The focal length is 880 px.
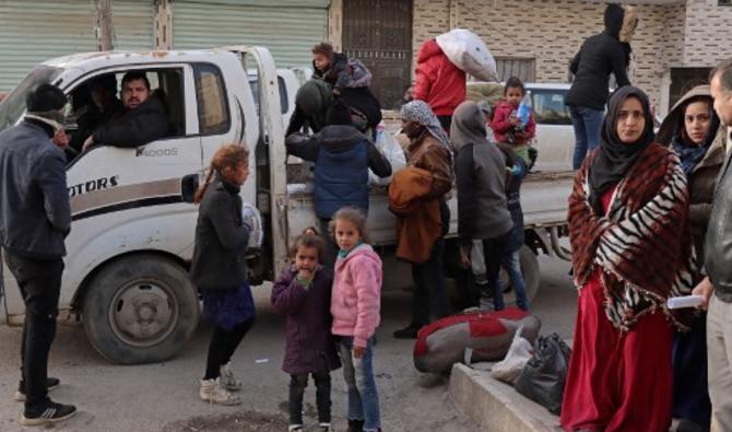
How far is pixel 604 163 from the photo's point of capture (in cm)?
416

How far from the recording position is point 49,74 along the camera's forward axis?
6133 millimetres

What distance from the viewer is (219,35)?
17859 millimetres

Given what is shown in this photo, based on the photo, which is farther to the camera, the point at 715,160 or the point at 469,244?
the point at 469,244

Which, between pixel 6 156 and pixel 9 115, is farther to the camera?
pixel 9 115

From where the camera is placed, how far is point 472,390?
17.3ft

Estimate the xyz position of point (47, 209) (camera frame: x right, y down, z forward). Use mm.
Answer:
(-1800, -37, 4957)

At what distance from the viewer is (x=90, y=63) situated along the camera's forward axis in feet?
20.0

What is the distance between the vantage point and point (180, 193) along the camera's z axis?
20.4ft

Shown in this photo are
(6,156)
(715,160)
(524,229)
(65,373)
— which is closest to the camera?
(715,160)

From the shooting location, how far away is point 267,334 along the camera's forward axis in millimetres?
7133

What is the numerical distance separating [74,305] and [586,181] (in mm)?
3718

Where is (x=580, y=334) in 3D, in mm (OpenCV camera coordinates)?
(1082, 595, 4422)

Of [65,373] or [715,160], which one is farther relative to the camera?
[65,373]

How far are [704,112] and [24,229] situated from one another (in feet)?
12.2

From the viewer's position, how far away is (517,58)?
20031mm

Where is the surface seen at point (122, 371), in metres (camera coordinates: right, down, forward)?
(-1.69, 1.08, 6.10)

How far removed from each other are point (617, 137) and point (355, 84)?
343 centimetres

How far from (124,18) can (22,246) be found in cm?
1310

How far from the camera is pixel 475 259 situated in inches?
285

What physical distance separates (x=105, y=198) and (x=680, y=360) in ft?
12.5

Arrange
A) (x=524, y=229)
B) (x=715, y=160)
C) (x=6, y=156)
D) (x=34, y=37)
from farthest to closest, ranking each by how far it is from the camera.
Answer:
(x=34, y=37)
(x=524, y=229)
(x=6, y=156)
(x=715, y=160)

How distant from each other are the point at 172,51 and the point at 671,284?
394 centimetres
